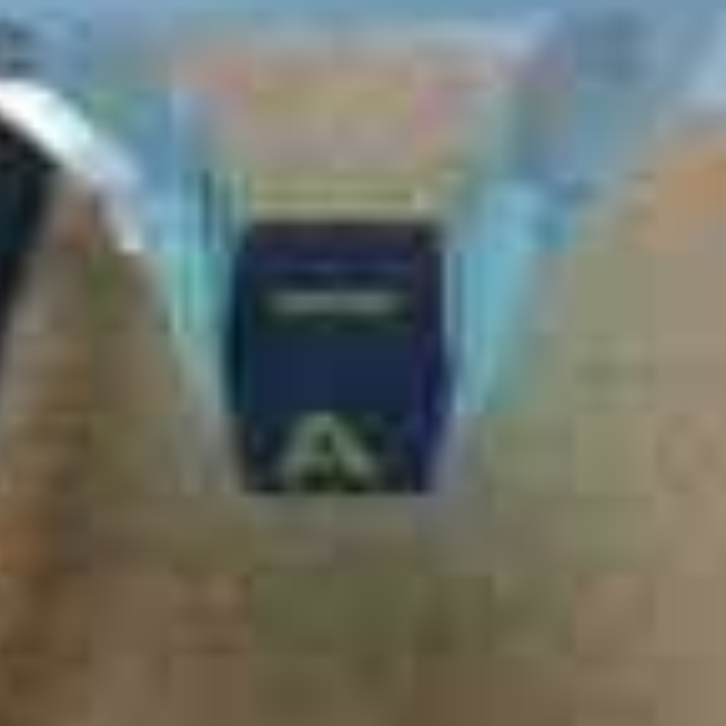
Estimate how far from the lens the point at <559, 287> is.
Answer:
18.9 in
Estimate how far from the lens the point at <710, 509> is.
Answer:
17.6 in
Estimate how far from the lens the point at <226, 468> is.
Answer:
16.1 in
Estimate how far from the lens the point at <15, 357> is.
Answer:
16.3 in
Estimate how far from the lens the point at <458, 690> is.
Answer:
15.4 in
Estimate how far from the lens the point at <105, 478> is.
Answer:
15.7 in
